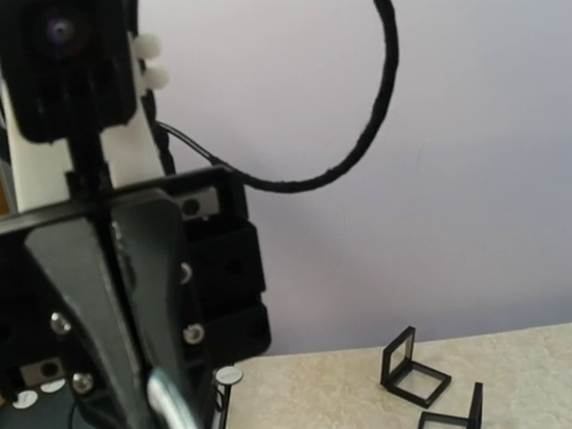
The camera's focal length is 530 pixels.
(1) Find the depth of the surface at 262,314. [cm] Format: JSON
Solution: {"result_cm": 18.6}
(2) Depth of the surface at 468,332 from the viewer (cm)? Format: JSON
Solution: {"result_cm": 88.4}
(3) Depth-wise, which is further back, the surface at 321,370 or the surface at 210,318? Format: JSON
Solution: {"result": "surface at 321,370"}
(4) Would you say the surface at 342,102 lies more than 130 centimeters from where the camera is? Format: JSON
Solution: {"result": false}
(5) Say the depth of the surface at 239,145. [cm] Format: JSON
Solution: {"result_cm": 75.4}
(6) Judge whether the surface at 430,398 lies more than 50 centimeters away from the camera. Format: JSON
Solution: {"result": true}
